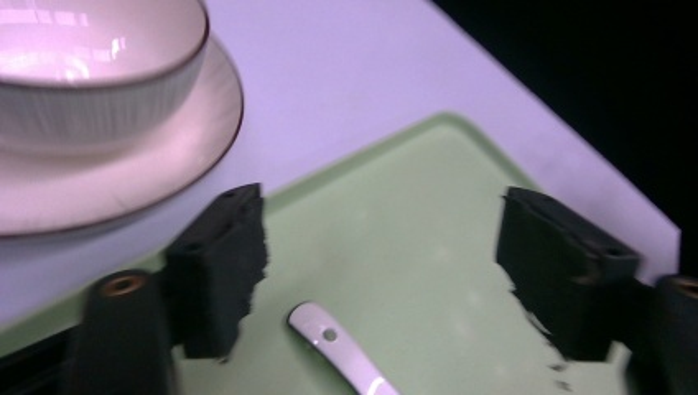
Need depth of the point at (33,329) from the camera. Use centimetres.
12.1
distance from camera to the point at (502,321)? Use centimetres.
22.4
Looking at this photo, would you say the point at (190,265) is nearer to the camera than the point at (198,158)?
yep
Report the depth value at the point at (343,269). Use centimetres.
19.7
